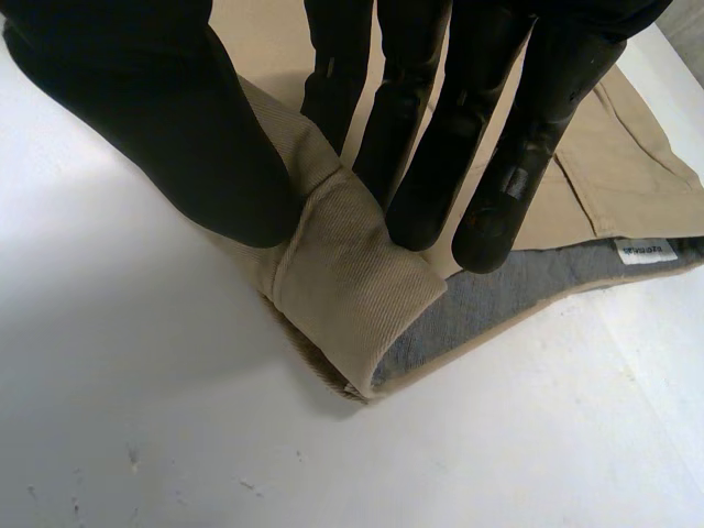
<question>What is the depth value of point <91, 178> in centimeters?</question>
<answer>Roughly 13.7 cm from the viewpoint.</answer>
<question>Check whether the camera can see a small label. True or false?</question>
<answer>True.</answer>
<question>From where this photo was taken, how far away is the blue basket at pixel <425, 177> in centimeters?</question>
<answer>I can't answer that: there isn't a blue basket in the photo.</answer>
